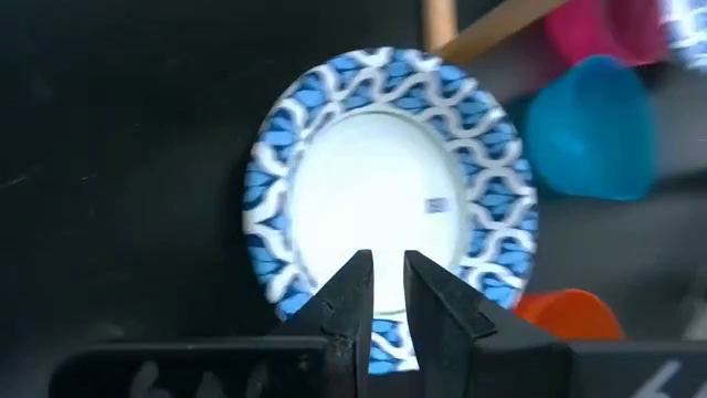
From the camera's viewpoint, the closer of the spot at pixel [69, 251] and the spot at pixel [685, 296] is the spot at pixel [69, 251].
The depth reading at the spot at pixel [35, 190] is 0.16 m.
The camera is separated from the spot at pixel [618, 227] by 0.34 m.
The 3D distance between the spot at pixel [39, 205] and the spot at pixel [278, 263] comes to 0.11 m.
